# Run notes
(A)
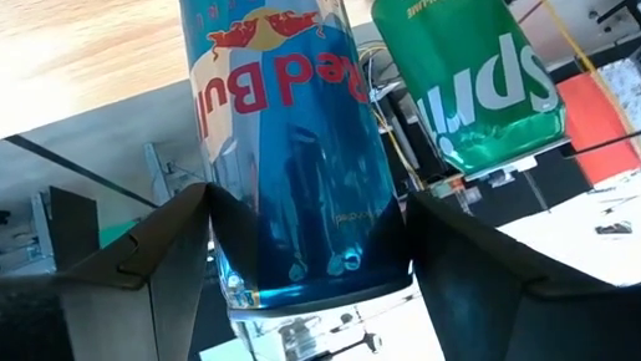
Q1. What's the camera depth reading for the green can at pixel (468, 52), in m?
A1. 0.201 m.

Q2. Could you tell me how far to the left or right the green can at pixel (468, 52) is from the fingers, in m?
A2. Right by 0.086 m.

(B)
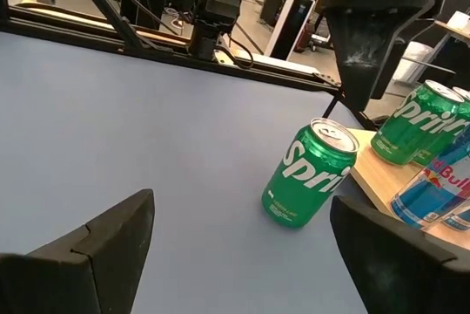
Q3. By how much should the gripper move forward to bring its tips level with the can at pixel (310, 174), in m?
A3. 0.153 m.

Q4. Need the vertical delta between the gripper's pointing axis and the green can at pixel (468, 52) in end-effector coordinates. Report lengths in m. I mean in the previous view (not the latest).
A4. Up by 0.026 m.

